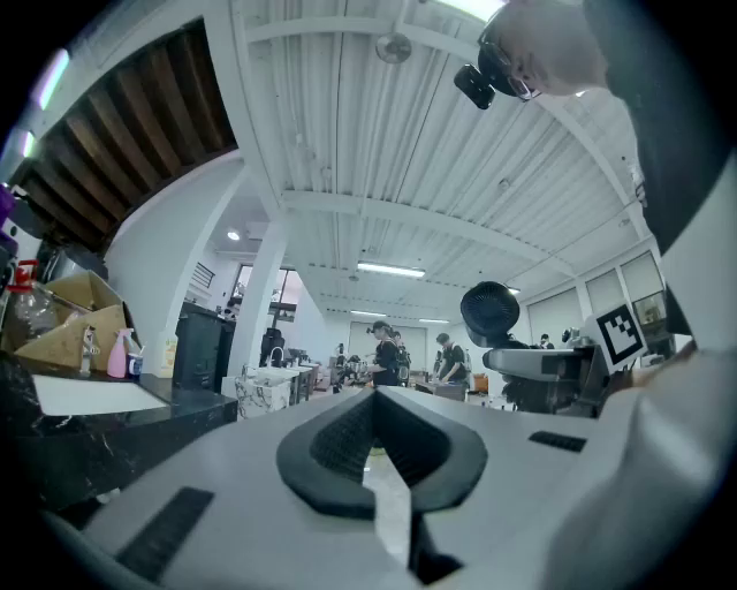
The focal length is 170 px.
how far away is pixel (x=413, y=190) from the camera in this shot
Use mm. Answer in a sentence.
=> In this image, the depth of pixel (x=413, y=190) is roughly 1738 millimetres.
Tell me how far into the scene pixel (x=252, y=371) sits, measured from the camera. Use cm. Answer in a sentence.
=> Looking through the camera, pixel (x=252, y=371) is about 137.5 centimetres away.
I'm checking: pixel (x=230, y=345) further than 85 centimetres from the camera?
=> Yep
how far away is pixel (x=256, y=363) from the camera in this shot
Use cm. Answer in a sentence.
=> The z-distance from the camera to pixel (x=256, y=363) is 156.7 centimetres.
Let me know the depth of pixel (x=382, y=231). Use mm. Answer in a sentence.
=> The depth of pixel (x=382, y=231) is 2413 millimetres.
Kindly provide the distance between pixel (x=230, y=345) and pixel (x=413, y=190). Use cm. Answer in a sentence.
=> Going straight from pixel (x=230, y=345) to pixel (x=413, y=190) covers 265.0 centimetres.
